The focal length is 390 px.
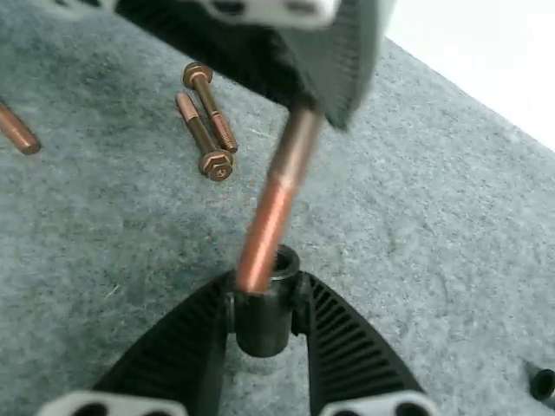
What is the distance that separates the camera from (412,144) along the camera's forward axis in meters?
0.318

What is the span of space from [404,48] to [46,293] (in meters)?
0.398

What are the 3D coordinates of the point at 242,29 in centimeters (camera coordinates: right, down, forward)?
(-1.0, -4.1, 9.0)

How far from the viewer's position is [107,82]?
0.816 feet

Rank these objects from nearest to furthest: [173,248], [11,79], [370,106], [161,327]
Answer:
[161,327]
[173,248]
[11,79]
[370,106]

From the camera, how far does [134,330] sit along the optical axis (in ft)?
0.546

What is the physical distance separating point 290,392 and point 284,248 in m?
0.083

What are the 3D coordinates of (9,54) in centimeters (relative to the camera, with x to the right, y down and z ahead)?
(-17.0, -9.5, 23.8)

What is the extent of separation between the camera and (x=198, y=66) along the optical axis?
10.65 inches

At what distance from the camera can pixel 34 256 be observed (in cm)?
17.2

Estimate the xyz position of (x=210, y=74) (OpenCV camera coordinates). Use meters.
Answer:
(-0.055, -0.095, 0.279)

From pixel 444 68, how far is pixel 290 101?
1.185ft

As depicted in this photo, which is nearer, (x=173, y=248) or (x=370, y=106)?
(x=173, y=248)

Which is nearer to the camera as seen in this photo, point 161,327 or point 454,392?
point 161,327

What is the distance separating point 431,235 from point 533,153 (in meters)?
0.184

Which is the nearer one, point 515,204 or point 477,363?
point 477,363

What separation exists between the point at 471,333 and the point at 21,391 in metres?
0.216

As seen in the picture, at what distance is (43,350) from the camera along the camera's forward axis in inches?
5.96

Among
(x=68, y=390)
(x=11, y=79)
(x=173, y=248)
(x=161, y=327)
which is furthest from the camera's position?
(x=11, y=79)

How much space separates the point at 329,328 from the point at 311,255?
0.392ft

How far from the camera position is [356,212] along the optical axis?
0.823ft

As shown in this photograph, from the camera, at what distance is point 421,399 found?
7.5 centimetres

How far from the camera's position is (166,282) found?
0.601 feet
